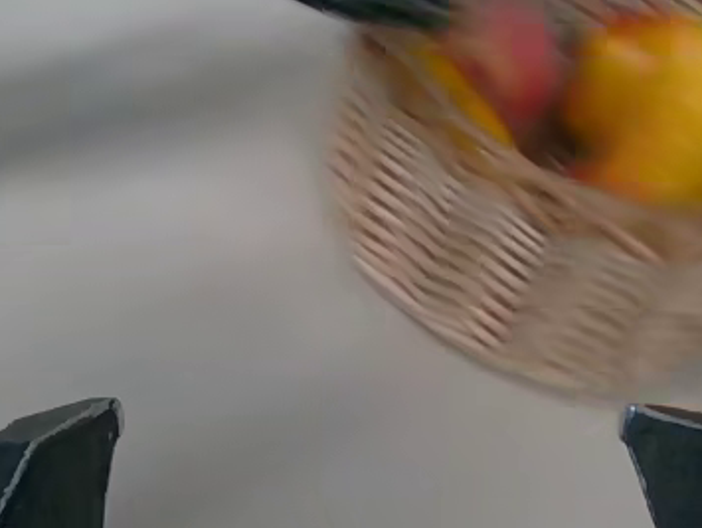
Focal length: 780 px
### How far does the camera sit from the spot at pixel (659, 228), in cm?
24.2 centimeters

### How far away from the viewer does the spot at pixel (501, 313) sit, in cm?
28.8 centimeters

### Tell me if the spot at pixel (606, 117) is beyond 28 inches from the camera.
nope

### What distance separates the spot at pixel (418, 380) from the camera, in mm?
298 millimeters

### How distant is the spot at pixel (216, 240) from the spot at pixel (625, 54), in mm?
187 millimeters

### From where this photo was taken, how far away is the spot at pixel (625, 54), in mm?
341 millimeters

